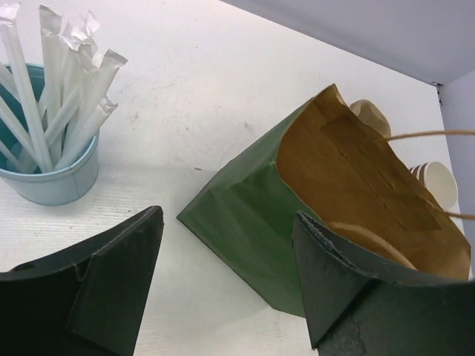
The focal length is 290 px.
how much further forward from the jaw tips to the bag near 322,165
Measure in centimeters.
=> 14.6 cm
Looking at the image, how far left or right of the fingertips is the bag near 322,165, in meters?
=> 0.102 m right
